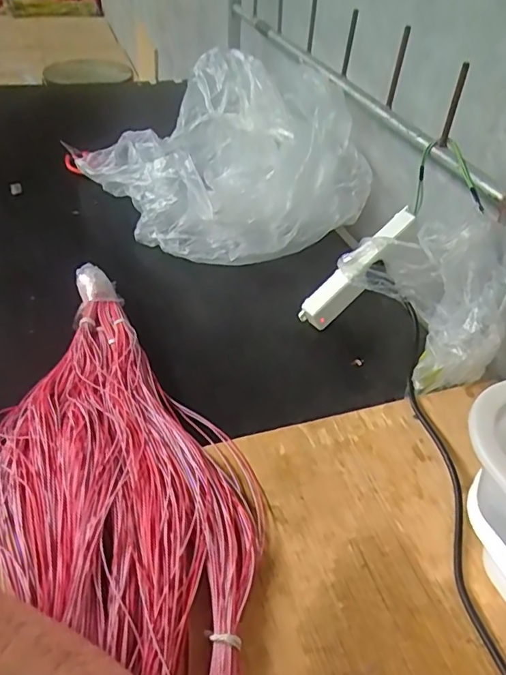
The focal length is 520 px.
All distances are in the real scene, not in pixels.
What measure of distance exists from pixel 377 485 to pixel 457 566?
0.09 meters

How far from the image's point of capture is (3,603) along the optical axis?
0.32m

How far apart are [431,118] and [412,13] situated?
0.466 feet

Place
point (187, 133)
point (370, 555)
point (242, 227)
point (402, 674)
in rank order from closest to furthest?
point (402, 674) < point (370, 555) < point (242, 227) < point (187, 133)

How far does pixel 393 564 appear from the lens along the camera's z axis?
426 mm

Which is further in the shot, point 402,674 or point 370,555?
point 370,555

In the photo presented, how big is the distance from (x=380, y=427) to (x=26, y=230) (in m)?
0.65

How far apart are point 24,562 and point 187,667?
150 millimetres

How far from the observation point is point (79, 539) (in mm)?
406

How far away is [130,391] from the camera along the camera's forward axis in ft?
1.85

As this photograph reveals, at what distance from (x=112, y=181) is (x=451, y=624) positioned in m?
0.80

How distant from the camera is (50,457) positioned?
1.571 feet

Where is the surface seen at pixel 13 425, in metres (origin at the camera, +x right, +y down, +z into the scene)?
(-0.250, 0.092, 0.544)

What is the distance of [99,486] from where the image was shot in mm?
439

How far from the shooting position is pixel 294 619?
391 mm

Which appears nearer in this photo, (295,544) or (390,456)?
(295,544)

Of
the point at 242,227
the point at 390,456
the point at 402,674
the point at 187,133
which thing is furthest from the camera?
the point at 187,133

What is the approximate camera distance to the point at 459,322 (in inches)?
21.49

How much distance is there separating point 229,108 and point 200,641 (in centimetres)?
84.8

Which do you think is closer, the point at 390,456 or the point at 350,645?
the point at 350,645

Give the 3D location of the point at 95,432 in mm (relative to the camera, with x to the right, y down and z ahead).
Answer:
(-148, 90, 490)

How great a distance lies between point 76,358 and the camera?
61.8 cm

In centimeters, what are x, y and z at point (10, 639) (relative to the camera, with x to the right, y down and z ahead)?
(-14.0, 17.5, 30.1)
